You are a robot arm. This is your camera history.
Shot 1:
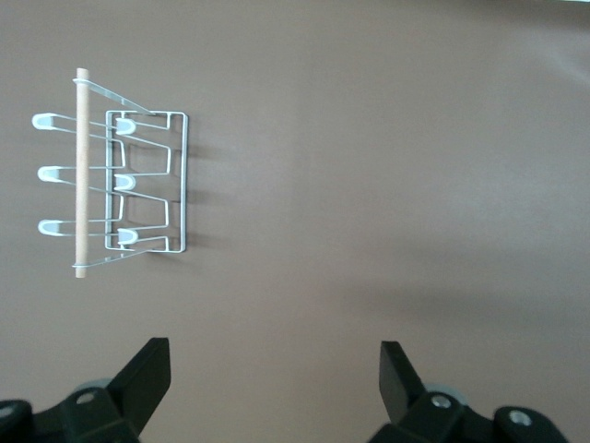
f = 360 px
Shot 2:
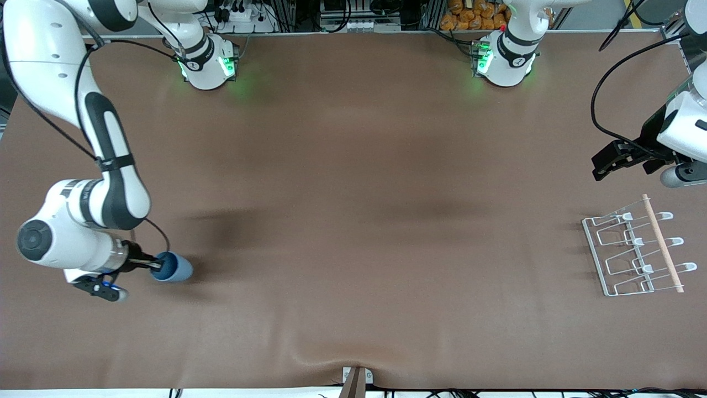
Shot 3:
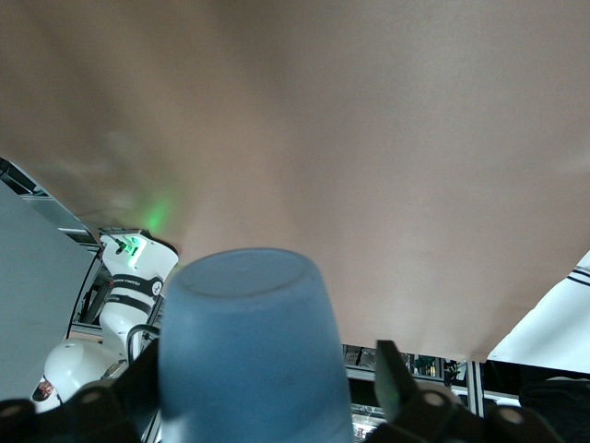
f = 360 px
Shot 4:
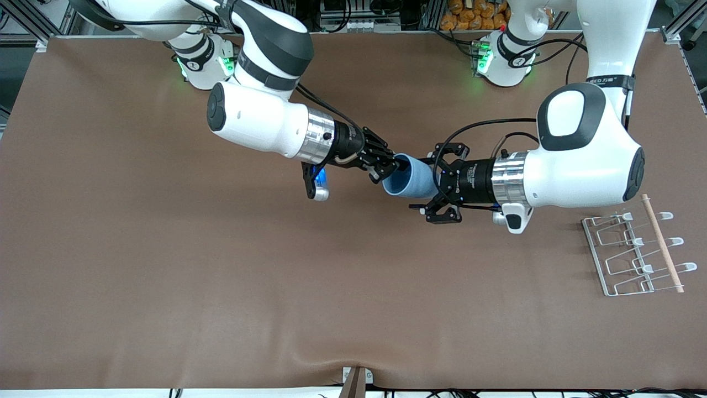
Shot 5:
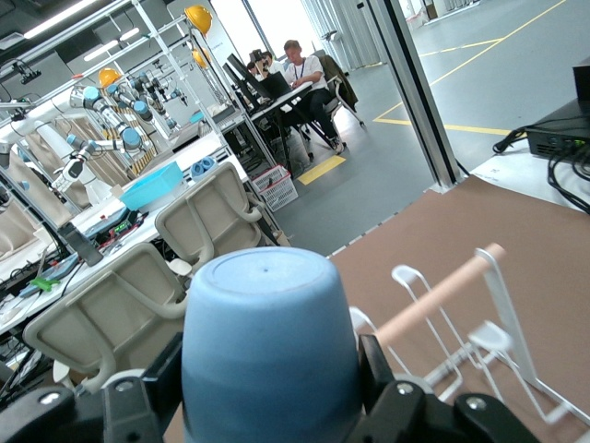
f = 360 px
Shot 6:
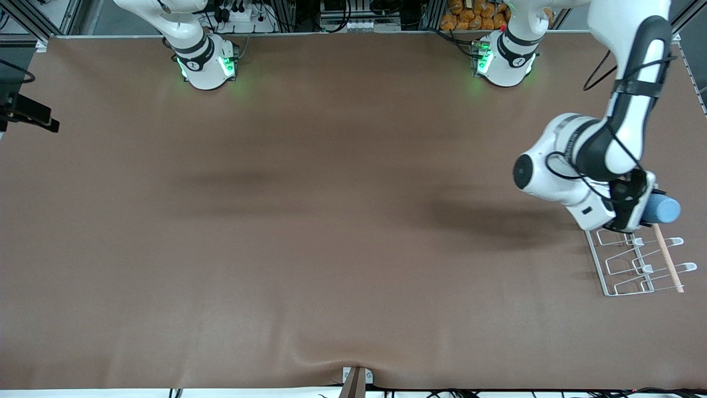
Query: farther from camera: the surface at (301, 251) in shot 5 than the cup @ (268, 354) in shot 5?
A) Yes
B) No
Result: A) Yes
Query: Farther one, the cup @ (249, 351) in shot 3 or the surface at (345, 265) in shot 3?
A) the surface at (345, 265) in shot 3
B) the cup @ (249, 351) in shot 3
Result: A) the surface at (345, 265) in shot 3
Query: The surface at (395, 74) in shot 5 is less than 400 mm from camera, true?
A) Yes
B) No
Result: B) No
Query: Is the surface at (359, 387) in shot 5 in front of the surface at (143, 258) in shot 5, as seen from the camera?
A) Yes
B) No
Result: A) Yes
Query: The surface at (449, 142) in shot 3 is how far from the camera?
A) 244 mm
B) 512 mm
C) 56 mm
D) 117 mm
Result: B) 512 mm
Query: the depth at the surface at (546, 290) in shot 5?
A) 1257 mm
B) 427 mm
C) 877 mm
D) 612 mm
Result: B) 427 mm
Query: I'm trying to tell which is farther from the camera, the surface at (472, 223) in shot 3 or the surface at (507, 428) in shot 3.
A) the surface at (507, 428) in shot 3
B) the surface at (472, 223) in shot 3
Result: B) the surface at (472, 223) in shot 3
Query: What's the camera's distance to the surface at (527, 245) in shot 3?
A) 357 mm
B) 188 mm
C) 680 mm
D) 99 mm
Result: C) 680 mm
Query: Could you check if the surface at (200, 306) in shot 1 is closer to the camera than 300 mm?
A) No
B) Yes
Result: A) No
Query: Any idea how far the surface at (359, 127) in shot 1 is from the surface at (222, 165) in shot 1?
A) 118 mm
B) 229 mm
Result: B) 229 mm
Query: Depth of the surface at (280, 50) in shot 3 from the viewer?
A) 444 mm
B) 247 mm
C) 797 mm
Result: A) 444 mm
